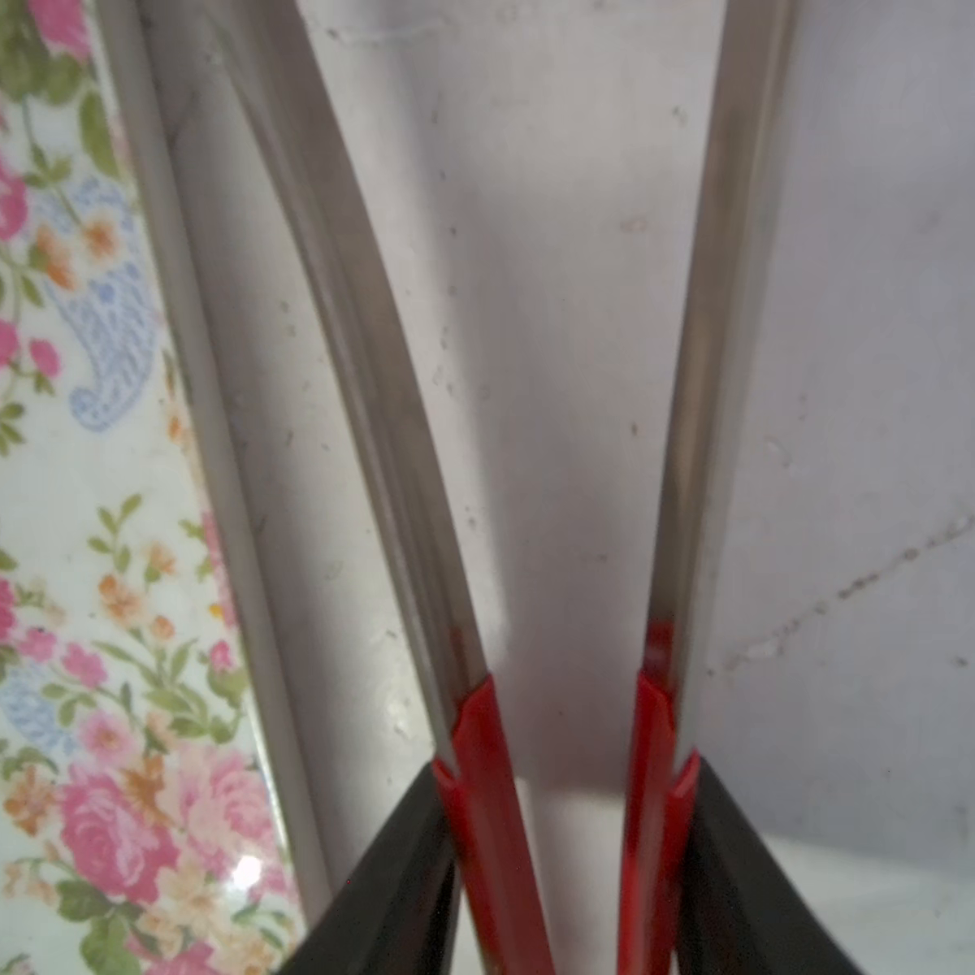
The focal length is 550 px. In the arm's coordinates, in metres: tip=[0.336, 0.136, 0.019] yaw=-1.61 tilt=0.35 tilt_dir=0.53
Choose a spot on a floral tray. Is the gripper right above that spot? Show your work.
Floral tray: pixel (34, 817)
Going straight down, the gripper lands at: (567, 768)
Error right in the image ≈ -0.122 m
Error up in the image ≈ -0.027 m
Image right, in the arm's axes = (cos(yaw), sin(yaw)) = (cos(-1.61), sin(-1.61)) = (-0.039, -0.999)
Image up, in the arm's axes = (-sin(yaw), cos(yaw)) = (0.999, -0.039)
Move = error right × image right + error up × image up = -0.122 × (-0.039, -0.999) + (-0.027) × (0.999, -0.039) = (-0.022, 0.123) m
Goal = tip + move = (0.336, 0.136) + (-0.022, 0.123) = (0.314, 0.259) m
Distance to move = √((-0.022)² + 0.123²) = 0.125 m
Lined up (within 0.02 m)? 0.125 ≥ 0.02, so no
